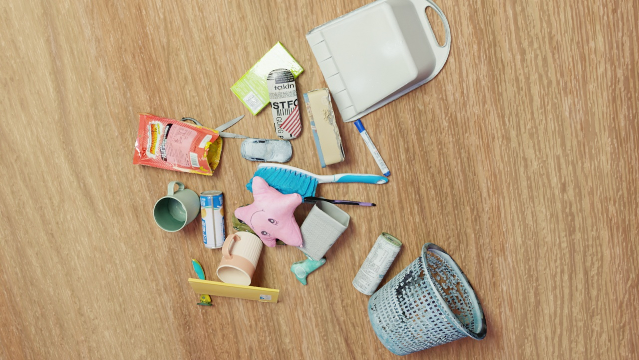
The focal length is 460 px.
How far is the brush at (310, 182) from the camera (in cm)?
105.6
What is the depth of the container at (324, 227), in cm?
107.2
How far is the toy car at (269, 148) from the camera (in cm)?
107.5
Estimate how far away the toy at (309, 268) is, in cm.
112.0
